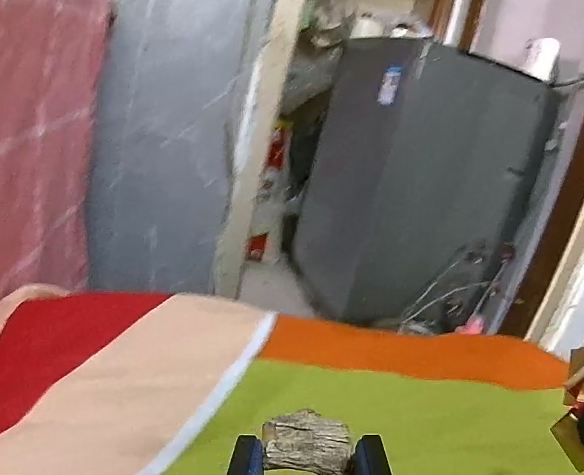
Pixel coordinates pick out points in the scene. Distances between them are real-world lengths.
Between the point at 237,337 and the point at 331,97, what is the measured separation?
4.212ft

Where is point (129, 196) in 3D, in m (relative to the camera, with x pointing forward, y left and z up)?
(0.624, 0.231, 0.066)

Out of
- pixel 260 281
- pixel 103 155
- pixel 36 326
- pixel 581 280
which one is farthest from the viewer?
pixel 260 281

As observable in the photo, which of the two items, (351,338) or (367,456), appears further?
(351,338)

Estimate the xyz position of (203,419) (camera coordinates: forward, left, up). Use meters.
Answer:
(0.209, 0.045, -0.089)

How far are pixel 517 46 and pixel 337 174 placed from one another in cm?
82.2

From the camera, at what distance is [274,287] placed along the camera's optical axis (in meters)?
1.497

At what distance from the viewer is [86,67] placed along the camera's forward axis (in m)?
0.431

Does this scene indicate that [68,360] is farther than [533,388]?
No

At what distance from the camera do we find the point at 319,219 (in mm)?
1435

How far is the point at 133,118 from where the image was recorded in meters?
0.587

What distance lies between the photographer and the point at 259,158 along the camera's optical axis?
65.4 centimetres

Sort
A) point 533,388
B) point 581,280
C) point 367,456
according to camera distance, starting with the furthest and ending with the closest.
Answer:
point 581,280
point 533,388
point 367,456

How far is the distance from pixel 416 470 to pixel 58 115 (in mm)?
406

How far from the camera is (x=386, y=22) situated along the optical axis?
1850mm

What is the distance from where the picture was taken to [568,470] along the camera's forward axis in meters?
0.215

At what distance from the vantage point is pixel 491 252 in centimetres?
117.3

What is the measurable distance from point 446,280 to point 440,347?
2.987ft

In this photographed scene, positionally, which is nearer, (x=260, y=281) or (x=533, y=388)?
(x=533, y=388)

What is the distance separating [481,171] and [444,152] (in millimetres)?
130

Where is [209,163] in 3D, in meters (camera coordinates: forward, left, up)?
(0.637, 0.116, 0.108)

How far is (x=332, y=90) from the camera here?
4.712ft

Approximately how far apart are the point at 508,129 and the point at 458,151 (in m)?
0.167
